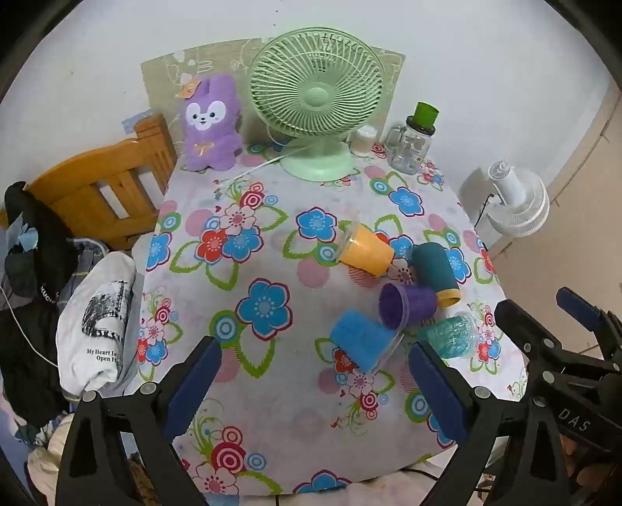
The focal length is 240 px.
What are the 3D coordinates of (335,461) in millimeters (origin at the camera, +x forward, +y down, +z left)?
(254, 264, -30)

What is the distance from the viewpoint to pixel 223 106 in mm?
378

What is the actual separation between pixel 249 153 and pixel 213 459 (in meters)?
0.622

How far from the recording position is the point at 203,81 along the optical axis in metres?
0.344

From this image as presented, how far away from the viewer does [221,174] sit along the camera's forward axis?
48.2 cm

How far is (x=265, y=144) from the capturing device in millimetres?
546

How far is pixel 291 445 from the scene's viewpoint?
263mm

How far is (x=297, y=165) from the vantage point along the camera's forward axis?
1.601 feet

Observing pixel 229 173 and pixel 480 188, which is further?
pixel 480 188

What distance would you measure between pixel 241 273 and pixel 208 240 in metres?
0.097

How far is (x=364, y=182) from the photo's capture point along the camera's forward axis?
50.6 cm

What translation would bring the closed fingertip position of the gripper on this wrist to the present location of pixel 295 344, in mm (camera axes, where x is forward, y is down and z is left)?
(202, 70, 26)

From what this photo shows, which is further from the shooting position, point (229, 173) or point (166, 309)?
point (229, 173)

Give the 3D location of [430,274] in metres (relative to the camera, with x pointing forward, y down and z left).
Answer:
(0.356, 0.004, -0.190)

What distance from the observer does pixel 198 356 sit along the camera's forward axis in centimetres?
9.0

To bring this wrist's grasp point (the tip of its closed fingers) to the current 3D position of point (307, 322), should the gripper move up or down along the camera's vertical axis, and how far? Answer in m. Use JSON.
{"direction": "down", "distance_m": 0.040}

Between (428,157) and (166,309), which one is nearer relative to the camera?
(166,309)

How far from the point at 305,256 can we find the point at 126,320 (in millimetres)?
457

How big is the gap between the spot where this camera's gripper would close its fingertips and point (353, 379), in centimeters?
22.7

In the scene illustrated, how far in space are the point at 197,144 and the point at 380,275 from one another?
452 mm

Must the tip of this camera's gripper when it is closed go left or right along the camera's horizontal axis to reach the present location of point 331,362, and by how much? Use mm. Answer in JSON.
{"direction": "right", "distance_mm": 25}

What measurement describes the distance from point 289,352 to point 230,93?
0.506 meters

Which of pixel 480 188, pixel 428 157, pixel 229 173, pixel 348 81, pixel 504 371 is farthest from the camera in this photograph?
pixel 480 188

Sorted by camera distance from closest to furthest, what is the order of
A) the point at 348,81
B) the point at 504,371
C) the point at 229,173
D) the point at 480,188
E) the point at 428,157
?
the point at 348,81
the point at 504,371
the point at 229,173
the point at 428,157
the point at 480,188

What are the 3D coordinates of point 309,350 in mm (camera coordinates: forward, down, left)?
(330, 113, 5)

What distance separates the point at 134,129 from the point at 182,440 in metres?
0.628

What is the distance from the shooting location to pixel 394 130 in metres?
0.494
